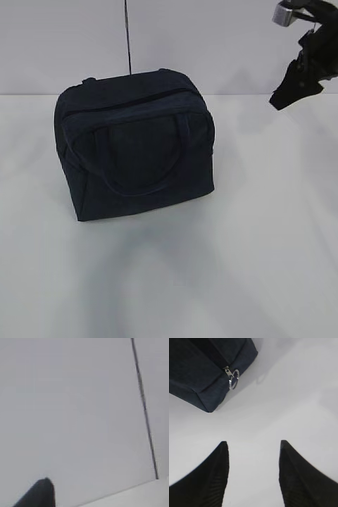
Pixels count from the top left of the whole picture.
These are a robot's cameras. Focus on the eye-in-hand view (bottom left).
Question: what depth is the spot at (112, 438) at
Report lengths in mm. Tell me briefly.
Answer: Somewhere near 476mm.

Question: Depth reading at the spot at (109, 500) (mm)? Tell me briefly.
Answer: Looks like 547mm.

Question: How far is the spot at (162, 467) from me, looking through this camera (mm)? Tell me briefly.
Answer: Around 529mm.

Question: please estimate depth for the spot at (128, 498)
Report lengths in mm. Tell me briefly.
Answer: Around 540mm.

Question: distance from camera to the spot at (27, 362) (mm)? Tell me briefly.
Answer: Close to 393mm.

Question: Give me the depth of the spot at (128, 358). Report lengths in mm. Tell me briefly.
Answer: I'd estimate 410mm.

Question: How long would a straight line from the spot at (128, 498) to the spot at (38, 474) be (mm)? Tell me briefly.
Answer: 145mm or so.

